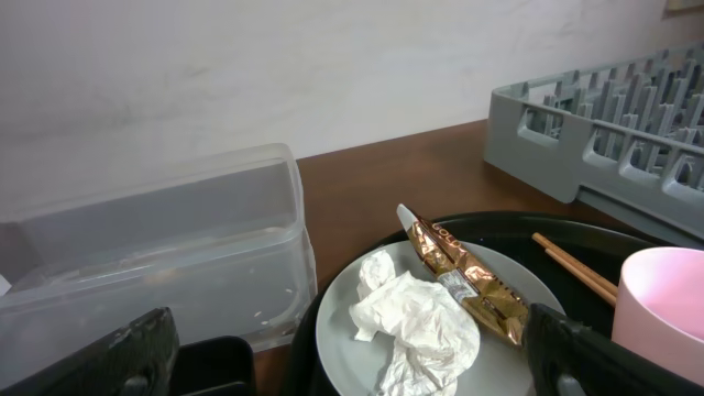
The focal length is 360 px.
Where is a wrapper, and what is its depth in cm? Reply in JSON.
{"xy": [480, 292], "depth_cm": 28.8}
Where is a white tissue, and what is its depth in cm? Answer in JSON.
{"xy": [407, 308], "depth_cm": 26.6}
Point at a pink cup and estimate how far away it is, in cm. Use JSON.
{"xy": [658, 319], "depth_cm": 17.6}
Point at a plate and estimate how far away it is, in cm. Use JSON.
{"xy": [355, 361], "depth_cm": 26.9}
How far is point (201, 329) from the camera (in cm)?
27.4
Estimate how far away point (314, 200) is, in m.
0.498
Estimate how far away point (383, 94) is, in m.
0.614
